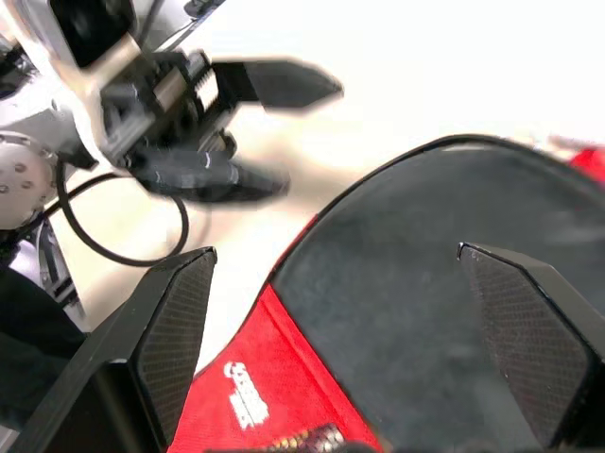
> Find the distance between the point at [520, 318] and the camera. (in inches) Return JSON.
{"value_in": 3}
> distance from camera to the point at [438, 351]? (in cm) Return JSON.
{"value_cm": 17}
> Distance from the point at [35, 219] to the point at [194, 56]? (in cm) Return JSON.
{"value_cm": 17}
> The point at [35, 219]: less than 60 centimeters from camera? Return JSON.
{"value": true}
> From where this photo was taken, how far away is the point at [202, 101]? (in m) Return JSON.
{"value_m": 0.22}
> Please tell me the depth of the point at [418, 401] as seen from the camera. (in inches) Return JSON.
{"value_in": 7}
